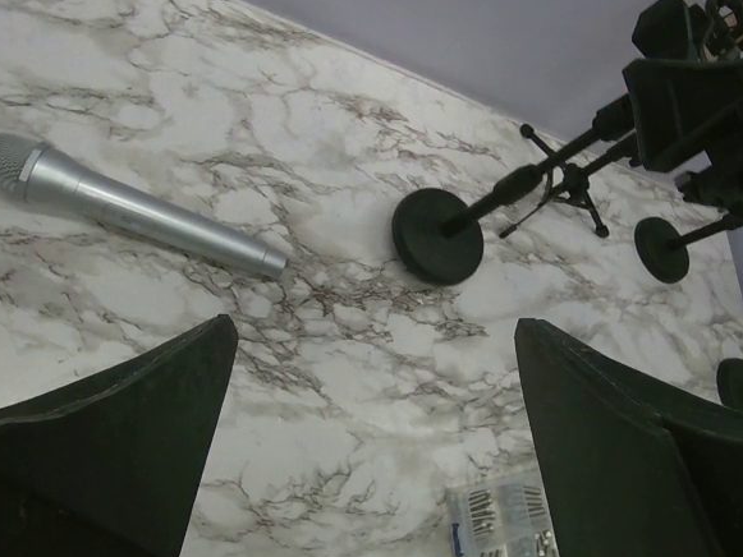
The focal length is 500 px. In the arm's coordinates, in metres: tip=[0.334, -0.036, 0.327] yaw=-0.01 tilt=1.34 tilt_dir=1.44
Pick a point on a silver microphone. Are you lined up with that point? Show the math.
Silver microphone: at (31, 170)
Where the gripper would land if lowered straight down: (205, 437)
Offset right in the picture ≈ -0.158 m
Offset up in the picture ≈ 0.170 m
Picture right, in the arm's axes = (cos(yaw), sin(yaw)) = (cos(-0.01), sin(-0.01)) = (1.000, -0.010)
Picture up, in the arm's axes = (-sin(yaw), cos(yaw)) = (0.010, 1.000)
Move = offset right × picture right + offset up × picture up = -0.158 × (1.000, -0.010) + 0.170 × (0.010, 1.000) = (-0.156, 0.172) m
Goal = tip + move = (0.334, -0.036) + (-0.156, 0.172) = (0.178, 0.136) m
Length of the move = √((-0.156)² + 0.172²) = 0.232 m
Lined up (within 0.02 m)? 0.232 ≥ 0.02, so no
